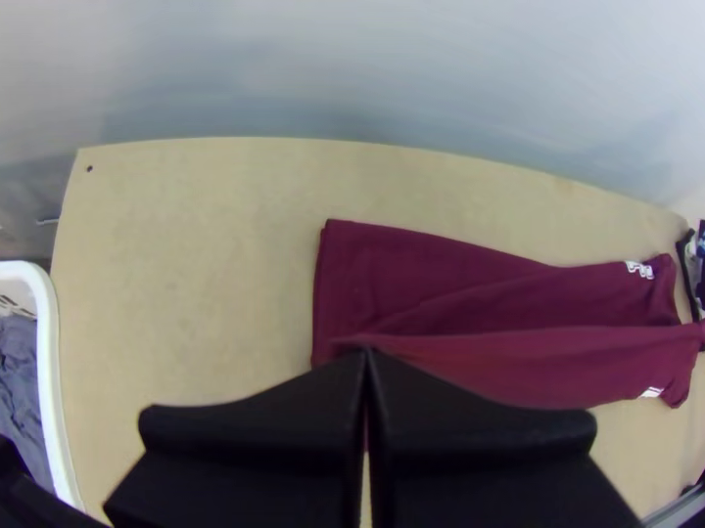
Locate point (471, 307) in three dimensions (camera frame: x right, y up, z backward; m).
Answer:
(0.107, -0.039, -0.290)

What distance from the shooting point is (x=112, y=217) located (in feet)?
0.787

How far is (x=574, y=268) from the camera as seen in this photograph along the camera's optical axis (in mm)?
346

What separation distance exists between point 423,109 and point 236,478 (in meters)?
0.490

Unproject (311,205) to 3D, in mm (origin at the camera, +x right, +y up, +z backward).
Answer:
(-35, 51, -290)

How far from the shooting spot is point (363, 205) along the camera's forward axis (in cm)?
30.3

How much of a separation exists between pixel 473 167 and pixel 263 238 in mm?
242

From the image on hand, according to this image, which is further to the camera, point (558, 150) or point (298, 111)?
point (558, 150)

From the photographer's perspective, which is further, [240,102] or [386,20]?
[240,102]

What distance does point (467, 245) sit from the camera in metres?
0.312

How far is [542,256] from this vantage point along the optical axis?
344 mm

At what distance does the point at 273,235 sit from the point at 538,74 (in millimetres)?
411

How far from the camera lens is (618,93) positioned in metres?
0.366

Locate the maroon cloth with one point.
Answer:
(525, 362)

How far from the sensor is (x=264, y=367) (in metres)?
0.241

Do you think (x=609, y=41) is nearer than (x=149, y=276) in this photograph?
No

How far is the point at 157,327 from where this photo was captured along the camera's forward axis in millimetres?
228

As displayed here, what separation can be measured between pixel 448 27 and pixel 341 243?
0.280 m
